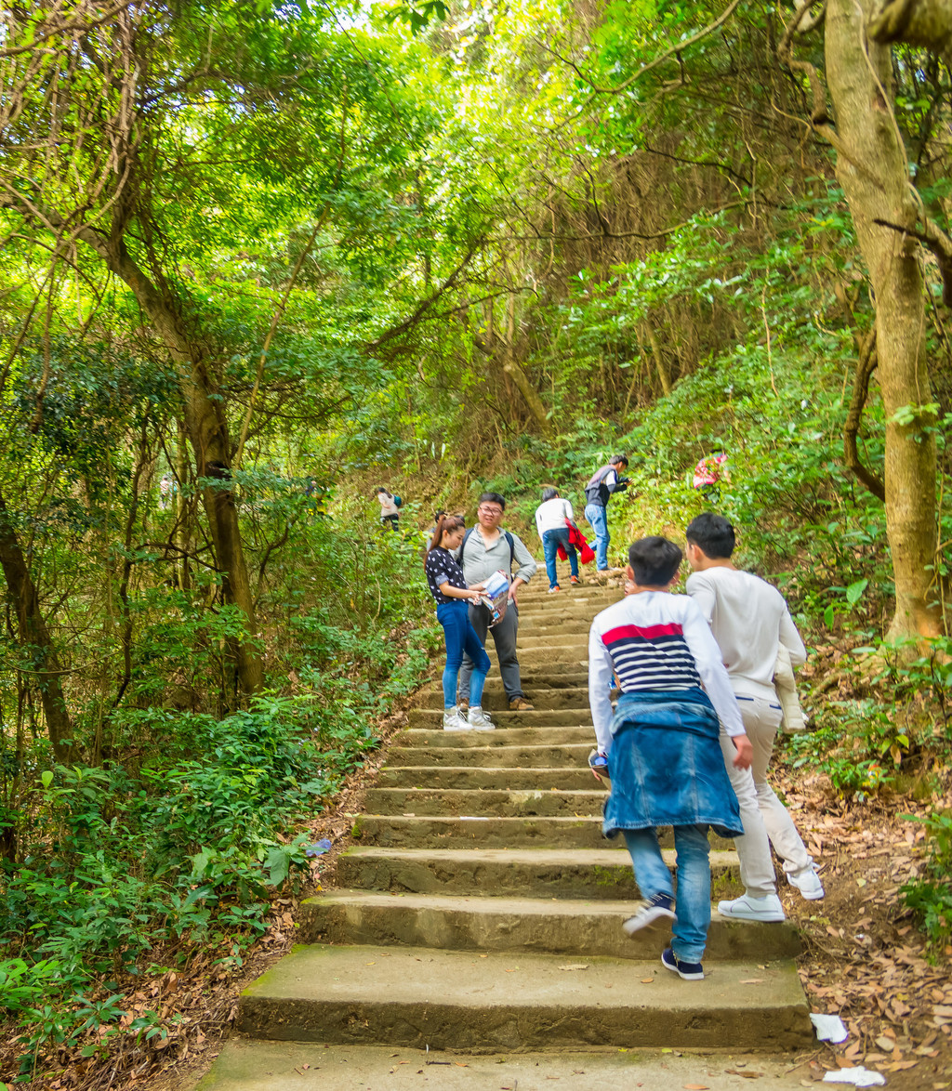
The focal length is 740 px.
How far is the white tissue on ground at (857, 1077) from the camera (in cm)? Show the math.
Edge pixels: (825, 1073), (885, 1080)
Real size ≈ 20.7 cm
Size in pixels = √((885 - 825)² + (1080 - 1073)²) = 60 px
Depth = focal length · real size / size in pixels = 740 · 20.7 / 60 = 255.3 cm
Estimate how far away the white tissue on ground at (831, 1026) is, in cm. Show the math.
Edge pixels: (810, 1014), (847, 1037)
Real size ≈ 16.5 cm
Size in pixels = √((847 - 810)² + (1037 - 1014)²) = 44 px
Depth = focal length · real size / size in pixels = 740 · 16.5 / 44 = 277.5 cm
